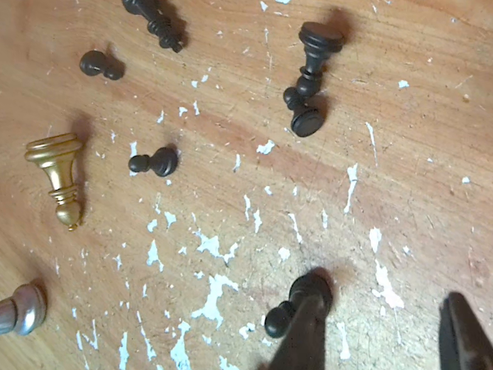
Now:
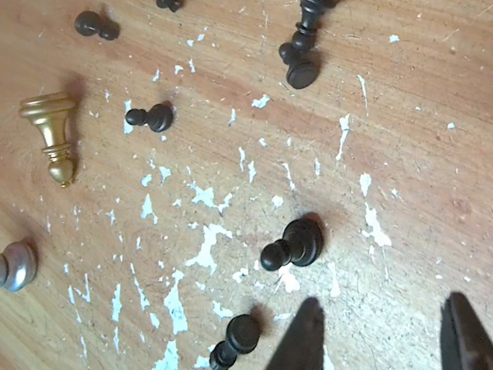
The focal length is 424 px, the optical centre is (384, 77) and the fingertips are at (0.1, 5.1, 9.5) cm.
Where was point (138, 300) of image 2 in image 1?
[145, 350]
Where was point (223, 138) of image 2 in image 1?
[228, 184]
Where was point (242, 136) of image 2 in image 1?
[247, 183]
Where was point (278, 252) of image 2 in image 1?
[285, 316]
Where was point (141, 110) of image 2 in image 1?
[144, 155]
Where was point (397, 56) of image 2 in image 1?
[407, 104]
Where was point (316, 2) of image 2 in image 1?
[320, 48]
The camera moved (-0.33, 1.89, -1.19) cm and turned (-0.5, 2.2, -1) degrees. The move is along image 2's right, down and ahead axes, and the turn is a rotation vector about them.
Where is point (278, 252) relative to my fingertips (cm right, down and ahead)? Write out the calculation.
In image 1: (285, 316)
Lens distortion: small
With the camera's turn undone = (285, 316) rotated by (0.5, -2.2, 1) degrees = (264, 312)
Parallax in y = 312 − 252 = 60 px
Pixels from centre = 312 − 77 = 235 px
Depth = (focal length × move down − pixels from centre × move ahead) / parallax = (424 × 1.89 − 235 × (-1.19)) / 60 = (801.36 − (-279.65)) / 60 = 1081.01 / 60 = 18.0 cm
Right of the camera ≈ -4.5 cm
Down from the camera ≈ 6.9 cm
From the fingertips = (right, down, depth) − fingertips = (-4.5, 6.9, 18.0) − (0.1, 5.1, 9.5) = (-4.6, 1.8, 8.5) cm
Between the fingers? no
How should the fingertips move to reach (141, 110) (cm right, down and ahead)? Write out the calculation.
In image 1: (144, 155)
Lens distortion: small
With the camera's turn undone = (144, 155) rotated by (0.5, -2.2, 1) degrees = (121, 148)
Parallax in y = 148 − 110 = 38 px
Pixels from centre = 148 − 77 = 71 px
Depth = (focal length × move down − pixels from centre × move ahead) / parallax = (424 × 1.89 − 71 × (-1.19)) / 38 = (801.36 − (-84.49)) / 38 = 885.85 / 38 = 23.3 cm
Right of the camera = (x − centre x) × depth / focal length = (141 − 384) × 23.3 / 424 = -13.4 cm
Down from the camera = (y − centre y) × depth / focal length = (110 − 77) × 23.3 / 424 = 1.8 cm
From the fingertips = (right, down, depth) − fingertips = (-13.4, 1.8, 23.3) − (0.1, 5.1, 9.5) = (-13.5, -3.3, 13.8) cm
Between the fingers? no
